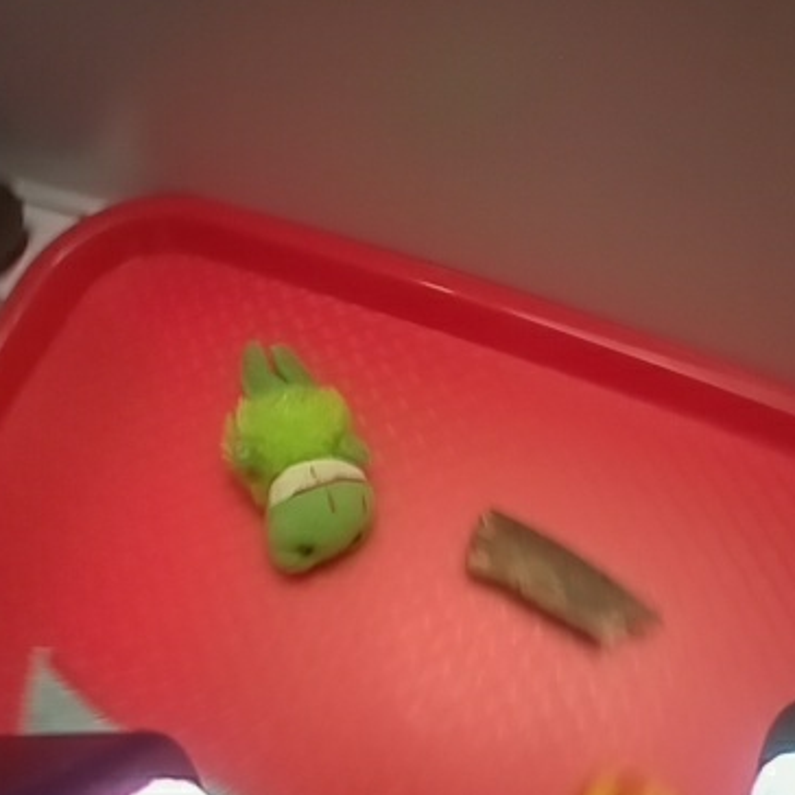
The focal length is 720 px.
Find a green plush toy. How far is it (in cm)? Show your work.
Position in the image: (293, 451)
Opposite edges: (246, 347), (342, 553)
Apparent span = sqrt((342 - 246)^2 + (553 - 347)^2) = 227 px
Actual span: about 7.8 cm
Distance = focal length * actual span / apparent span = 720 * 7.8 / 227 = 24.7 cm
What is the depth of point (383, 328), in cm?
27.8
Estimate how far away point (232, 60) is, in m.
0.22
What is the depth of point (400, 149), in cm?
23.3
